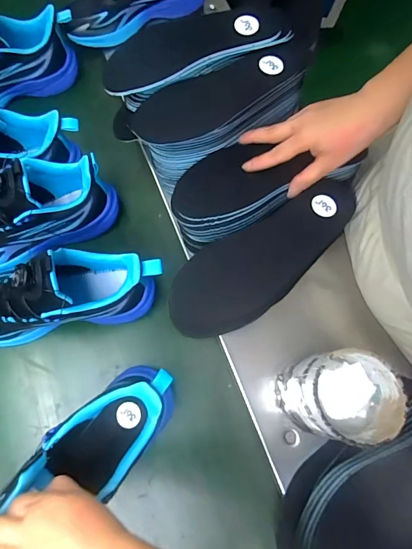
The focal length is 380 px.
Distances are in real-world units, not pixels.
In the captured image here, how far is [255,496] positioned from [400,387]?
0.218 meters

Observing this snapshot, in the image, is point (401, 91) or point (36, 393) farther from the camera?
point (36, 393)

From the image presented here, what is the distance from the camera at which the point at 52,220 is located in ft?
1.446

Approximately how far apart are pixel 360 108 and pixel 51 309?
1.210 ft

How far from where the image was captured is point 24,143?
51.2 cm

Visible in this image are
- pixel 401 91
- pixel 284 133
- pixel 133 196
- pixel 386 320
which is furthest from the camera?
pixel 133 196

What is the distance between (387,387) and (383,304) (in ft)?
0.320

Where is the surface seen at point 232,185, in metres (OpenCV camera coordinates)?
(0.027, -0.104, 0.427)

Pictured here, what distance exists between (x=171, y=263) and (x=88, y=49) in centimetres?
39.3

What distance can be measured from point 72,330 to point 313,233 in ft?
1.048

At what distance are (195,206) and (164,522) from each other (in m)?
0.360

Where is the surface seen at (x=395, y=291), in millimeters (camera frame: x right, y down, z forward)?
(194, 15, 425)

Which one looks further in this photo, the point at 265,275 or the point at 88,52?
the point at 88,52

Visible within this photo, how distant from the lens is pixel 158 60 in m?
0.419

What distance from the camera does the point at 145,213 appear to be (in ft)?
1.785

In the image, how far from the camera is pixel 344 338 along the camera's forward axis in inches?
22.47

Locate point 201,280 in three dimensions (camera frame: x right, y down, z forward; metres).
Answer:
(-0.009, 0.004, 0.420)

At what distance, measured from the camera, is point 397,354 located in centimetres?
51.1

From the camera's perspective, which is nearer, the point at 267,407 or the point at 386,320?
the point at 386,320

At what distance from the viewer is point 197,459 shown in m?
0.488

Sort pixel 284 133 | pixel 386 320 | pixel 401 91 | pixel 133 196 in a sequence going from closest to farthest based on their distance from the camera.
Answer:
pixel 401 91 < pixel 284 133 < pixel 386 320 < pixel 133 196

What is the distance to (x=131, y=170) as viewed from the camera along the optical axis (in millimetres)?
574

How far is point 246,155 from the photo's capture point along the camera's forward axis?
435 millimetres
